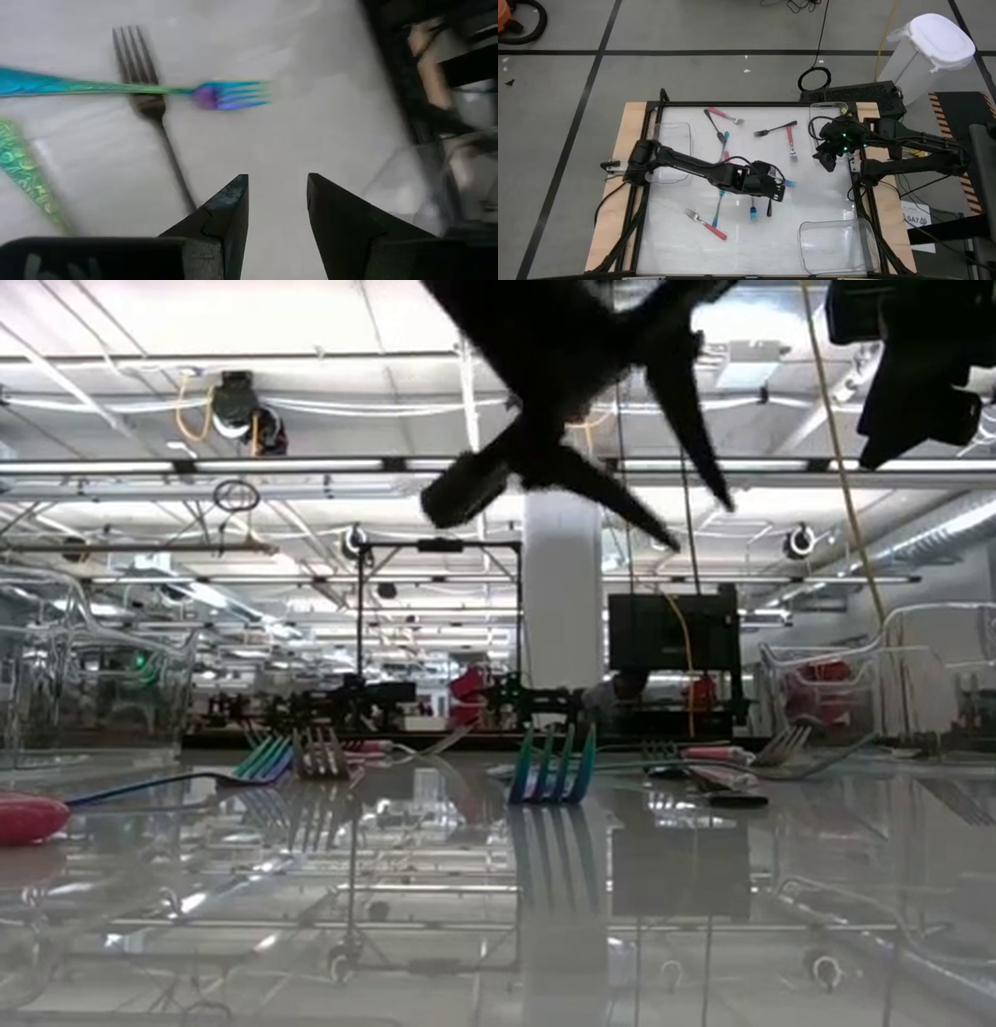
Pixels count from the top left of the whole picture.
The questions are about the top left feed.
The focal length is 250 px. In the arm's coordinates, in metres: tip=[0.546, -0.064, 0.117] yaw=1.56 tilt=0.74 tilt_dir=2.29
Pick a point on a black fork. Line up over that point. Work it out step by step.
Black fork: pixel (156, 117)
Spot straight below the gripper: (183, 180)
Gap right in the picture ≈ -0.023 m
Gap up in the picture ≈ 0.051 m
Picture right, in the arm's axes = (cos(yaw), sin(yaw)) = (cos(1.56), sin(1.56)) = (0.011, 1.000)
Picture up, in the arm's axes = (-sin(yaw), cos(yaw)) = (-1.000, 0.011)
Move = gap right × picture right + gap up × picture up = -0.023 × (0.011, 1.000) + 0.051 × (-1.000, 0.011) = (-0.051, -0.022) m
Goal = tip + move = (0.546, -0.064) + (-0.051, -0.022) = (0.495, -0.086) m
Distance to move = √((-0.051)² + (-0.022)²) = 0.056 m
Already lined up (within 0.02 m)? 0.056 ≥ 0.02, so no
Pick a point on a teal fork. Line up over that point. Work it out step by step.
Teal fork: pixel (118, 87)
Spot straight below the gripper: (183, 180)
Gap right in the picture ≈ -0.052 m
Gap up in the picture ≈ 0.069 m
Picture right, in the arm's axes = (cos(yaw), sin(yaw)) = (cos(1.56), sin(1.56)) = (0.011, 1.000)
Picture up, in the arm's axes = (-sin(yaw), cos(yaw)) = (-1.000, 0.011)
Move = gap right × picture right + gap up × picture up = -0.052 × (0.011, 1.000) + 0.069 × (-1.000, 0.011) = (-0.070, -0.051) m
Goal = tip + move = (0.546, -0.064) + (-0.070, -0.051) = (0.476, -0.115) m
Distance to move = √((-0.070)² + (-0.051)²) = 0.087 m
Already lined up (within 0.02 m)? 0.087 ≥ 0.02, so no
